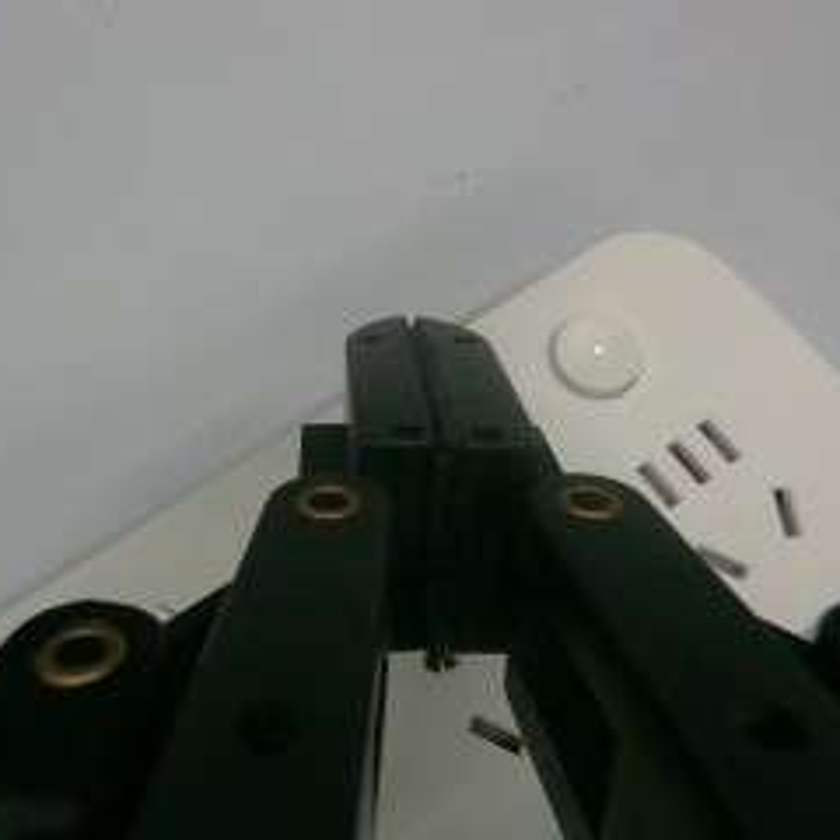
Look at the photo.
From where the picture was taken, the round button @ (x=600, y=355) is about five inches away.
The camera is separated from the power strip @ (x=736, y=474) by five inches.
